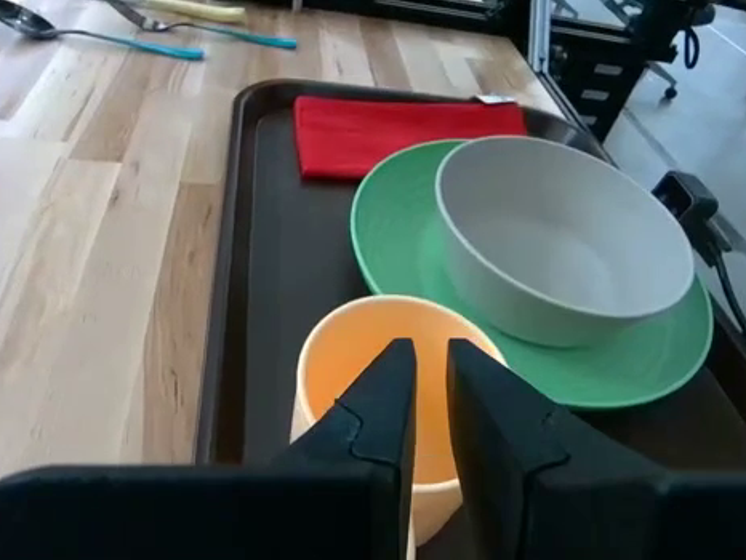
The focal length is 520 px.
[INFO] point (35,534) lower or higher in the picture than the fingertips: lower
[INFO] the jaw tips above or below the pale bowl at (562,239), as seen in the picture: below
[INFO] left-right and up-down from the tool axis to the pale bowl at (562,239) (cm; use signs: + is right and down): [12, 6]
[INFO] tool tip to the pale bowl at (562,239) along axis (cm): 30
